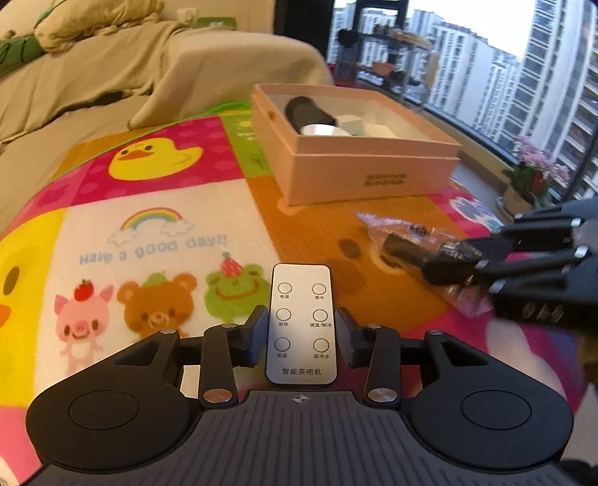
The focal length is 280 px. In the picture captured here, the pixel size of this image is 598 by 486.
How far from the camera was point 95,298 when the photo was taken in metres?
0.157

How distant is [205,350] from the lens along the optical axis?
80mm

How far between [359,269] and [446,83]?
2.607 meters

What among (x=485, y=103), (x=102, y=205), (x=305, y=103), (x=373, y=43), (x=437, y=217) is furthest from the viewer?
(x=373, y=43)

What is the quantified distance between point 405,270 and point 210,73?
40.8cm

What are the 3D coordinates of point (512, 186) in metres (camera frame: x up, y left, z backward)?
(0.372, -1.306, -1.316)

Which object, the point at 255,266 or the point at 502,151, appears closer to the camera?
the point at 255,266

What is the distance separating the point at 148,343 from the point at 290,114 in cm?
35.3

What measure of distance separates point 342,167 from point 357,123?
0.160 metres

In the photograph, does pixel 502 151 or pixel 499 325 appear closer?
pixel 499 325

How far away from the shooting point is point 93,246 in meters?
0.187

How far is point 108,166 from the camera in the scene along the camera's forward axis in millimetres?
279

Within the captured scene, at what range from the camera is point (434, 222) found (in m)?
0.263

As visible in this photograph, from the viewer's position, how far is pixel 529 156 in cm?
113.2

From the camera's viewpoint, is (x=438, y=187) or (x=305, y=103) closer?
(x=438, y=187)

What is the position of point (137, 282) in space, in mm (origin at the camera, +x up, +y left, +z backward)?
(-25, 114, -172)

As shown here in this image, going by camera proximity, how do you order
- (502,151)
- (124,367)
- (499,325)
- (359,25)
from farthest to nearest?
(359,25) → (502,151) → (499,325) → (124,367)

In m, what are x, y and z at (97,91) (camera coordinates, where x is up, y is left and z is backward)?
(0.540, 0.700, -0.665)

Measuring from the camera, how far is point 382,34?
67.38 inches

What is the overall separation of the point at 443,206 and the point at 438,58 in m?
2.160

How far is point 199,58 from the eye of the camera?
346 millimetres

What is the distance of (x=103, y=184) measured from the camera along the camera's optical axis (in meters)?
0.249

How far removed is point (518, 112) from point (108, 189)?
252.8 centimetres
